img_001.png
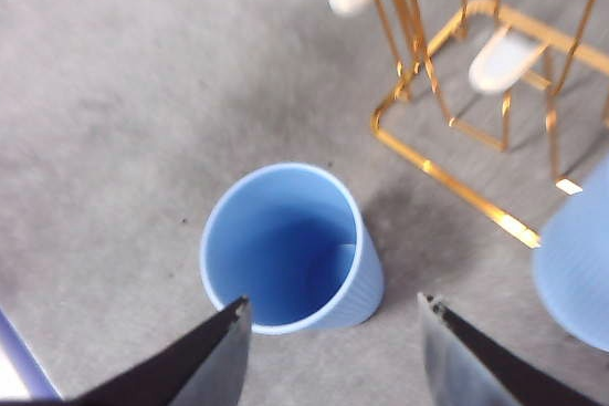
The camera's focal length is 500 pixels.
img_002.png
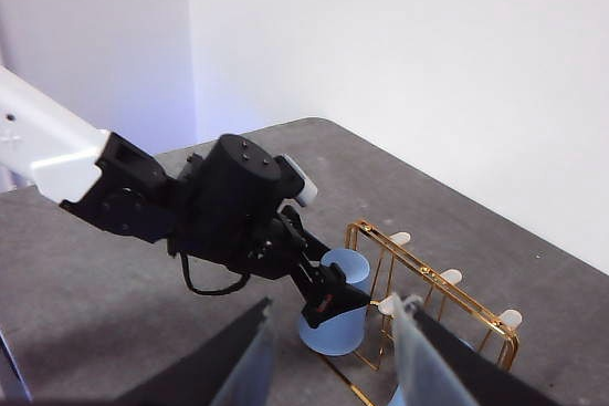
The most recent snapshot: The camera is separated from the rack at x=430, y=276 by 53.2 centimetres.
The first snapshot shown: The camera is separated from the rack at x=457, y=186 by 32.7 centimetres.
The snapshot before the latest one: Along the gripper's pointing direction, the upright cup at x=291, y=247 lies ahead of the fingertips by 18.0 centimetres.
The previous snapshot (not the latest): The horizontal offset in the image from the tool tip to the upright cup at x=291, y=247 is 3.4 centimetres to the left.
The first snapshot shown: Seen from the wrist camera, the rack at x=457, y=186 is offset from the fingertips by 7.4 centimetres to the right.
